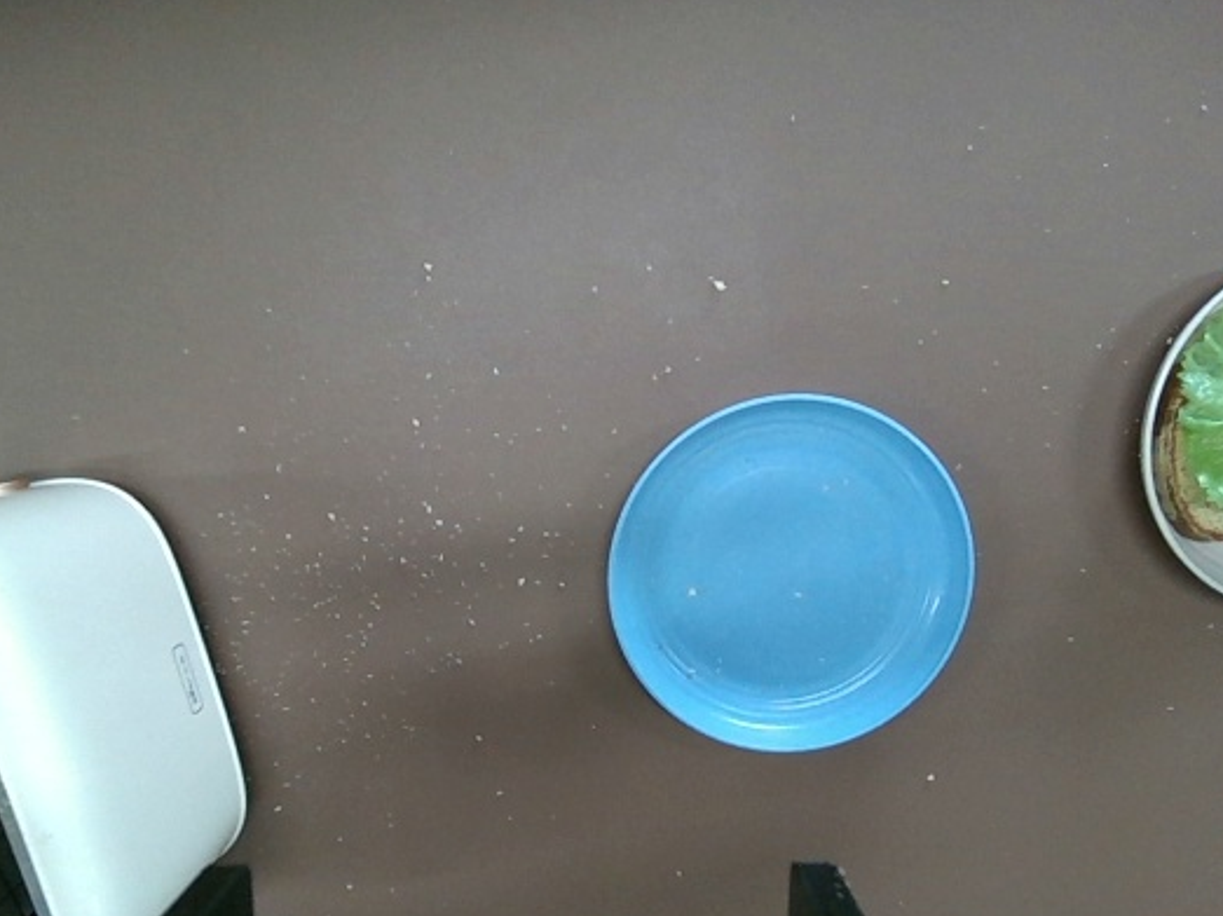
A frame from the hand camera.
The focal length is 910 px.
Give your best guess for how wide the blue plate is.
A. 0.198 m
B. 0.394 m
A
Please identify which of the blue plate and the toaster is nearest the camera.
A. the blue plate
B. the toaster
B
